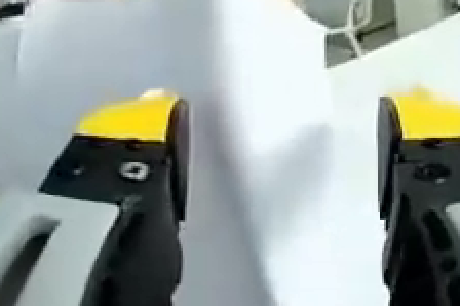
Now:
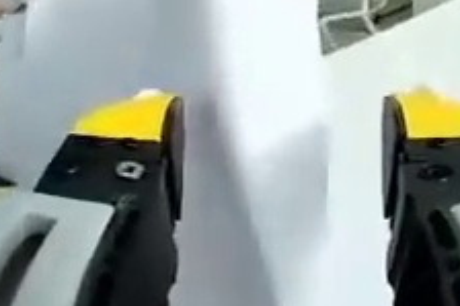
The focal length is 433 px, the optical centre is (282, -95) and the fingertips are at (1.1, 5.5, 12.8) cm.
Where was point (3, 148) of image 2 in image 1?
out of view
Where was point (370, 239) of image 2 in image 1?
[367, 245]
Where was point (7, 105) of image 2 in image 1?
out of view
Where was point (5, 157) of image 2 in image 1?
out of view
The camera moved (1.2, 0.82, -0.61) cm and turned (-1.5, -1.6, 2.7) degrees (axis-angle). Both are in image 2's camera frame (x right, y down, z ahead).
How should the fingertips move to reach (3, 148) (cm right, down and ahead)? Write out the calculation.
Match in image 1: out of view, so can't triangulate
Depth: about 21.3 cm
Right of the camera: about -18.9 cm
Down from the camera: about 16.5 cm
Offset = (right, down, depth) - fingertips = (-18.9, 16.5, 21.3) - (1.1, 5.5, 12.8) = (-20.0, 11.0, 8.5) cm
If I closed now, would that point be between the fingertips? no
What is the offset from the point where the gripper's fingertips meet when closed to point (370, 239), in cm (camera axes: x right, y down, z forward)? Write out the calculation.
Match in image 1: (367, 245)
Lens distortion: too large to triangulate
Depth: about 22.5 cm
Right of the camera: about 6.0 cm
Down from the camera: about 22.7 cm
Offset = (right, down, depth) - fingertips = (6.0, 22.7, 22.5) - (1.1, 5.5, 12.8) = (4.9, 17.2, 9.7) cm
If I closed now, would that point be between the fingertips? no
